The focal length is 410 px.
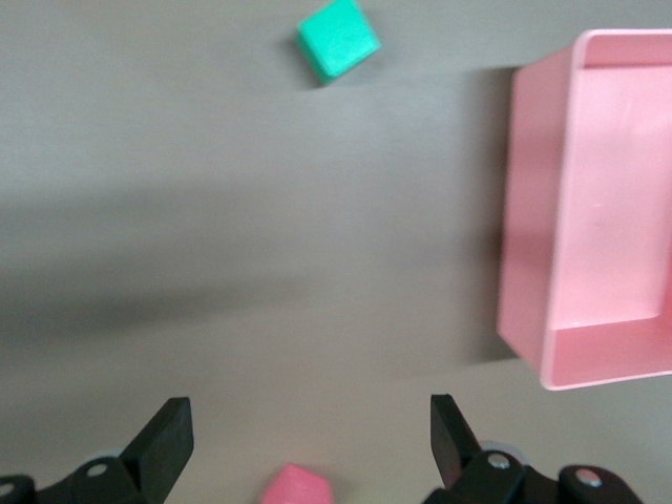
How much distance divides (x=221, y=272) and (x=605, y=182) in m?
0.440

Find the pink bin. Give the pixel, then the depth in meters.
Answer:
(529, 230), 0.398 meters

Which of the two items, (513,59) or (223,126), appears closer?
(223,126)

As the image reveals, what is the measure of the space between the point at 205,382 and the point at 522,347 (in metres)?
0.342

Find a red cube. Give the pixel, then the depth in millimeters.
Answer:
(293,487), 464 millimeters

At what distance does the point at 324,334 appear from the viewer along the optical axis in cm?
45.0

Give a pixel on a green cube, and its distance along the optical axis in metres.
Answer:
(336, 39), 0.328 metres

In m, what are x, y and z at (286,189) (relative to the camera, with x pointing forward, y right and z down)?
(0.403, -0.052, -0.063)

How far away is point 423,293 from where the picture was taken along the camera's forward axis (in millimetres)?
457

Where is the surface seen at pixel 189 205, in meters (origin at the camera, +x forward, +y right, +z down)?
(0.391, -0.144, -0.047)

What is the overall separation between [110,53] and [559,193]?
406 millimetres

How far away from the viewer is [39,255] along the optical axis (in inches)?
14.96

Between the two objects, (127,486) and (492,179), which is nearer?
(127,486)

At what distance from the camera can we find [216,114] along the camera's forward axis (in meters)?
0.374

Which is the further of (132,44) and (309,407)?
(309,407)

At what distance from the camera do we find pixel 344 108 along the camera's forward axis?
392 millimetres

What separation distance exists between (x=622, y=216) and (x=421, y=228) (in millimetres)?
251

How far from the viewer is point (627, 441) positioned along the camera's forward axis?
57.0cm

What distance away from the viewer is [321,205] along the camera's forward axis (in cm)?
41.3

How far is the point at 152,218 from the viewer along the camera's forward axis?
1.275 ft
